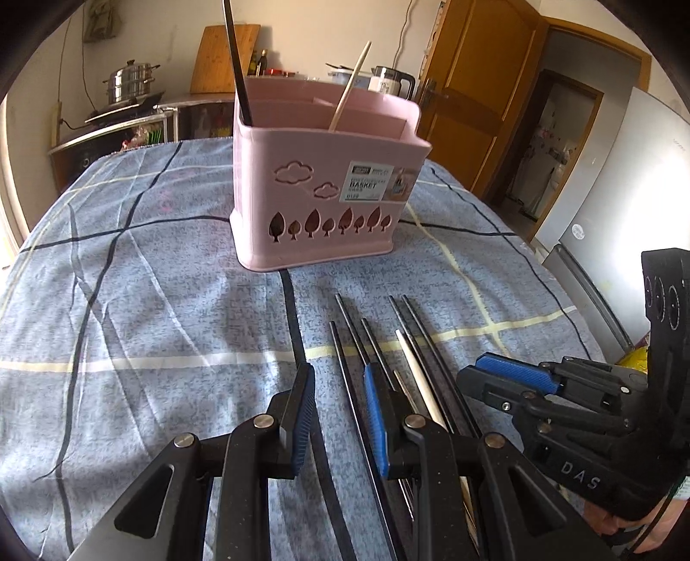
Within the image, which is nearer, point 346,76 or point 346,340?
point 346,340

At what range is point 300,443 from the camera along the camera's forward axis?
78 mm

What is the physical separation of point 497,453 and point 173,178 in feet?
1.323

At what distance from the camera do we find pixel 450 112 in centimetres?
110.1

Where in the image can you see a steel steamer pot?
[129, 82]

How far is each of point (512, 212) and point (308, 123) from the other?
11.796 ft

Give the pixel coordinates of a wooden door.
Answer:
(482,86)

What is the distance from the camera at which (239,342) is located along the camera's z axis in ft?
0.496

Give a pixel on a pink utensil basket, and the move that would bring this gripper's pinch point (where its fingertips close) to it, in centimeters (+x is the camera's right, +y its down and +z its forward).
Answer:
(327, 190), offset (-1.0, -11.3, 4.4)

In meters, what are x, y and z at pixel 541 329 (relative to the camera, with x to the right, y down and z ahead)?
(0.216, 0.029, 0.227)

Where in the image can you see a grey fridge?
[625, 181]

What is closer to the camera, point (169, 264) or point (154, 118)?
point (169, 264)

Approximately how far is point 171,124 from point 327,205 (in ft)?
3.684

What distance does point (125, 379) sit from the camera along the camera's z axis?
0.374ft

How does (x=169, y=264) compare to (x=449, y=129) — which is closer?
(x=169, y=264)

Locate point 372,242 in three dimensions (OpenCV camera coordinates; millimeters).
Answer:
(28, -54, 238)

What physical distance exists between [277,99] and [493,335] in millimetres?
276

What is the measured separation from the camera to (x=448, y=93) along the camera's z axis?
1.005 metres

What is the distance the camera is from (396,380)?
16.0cm

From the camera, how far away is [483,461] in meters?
0.058

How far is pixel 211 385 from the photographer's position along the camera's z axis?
5.12 inches
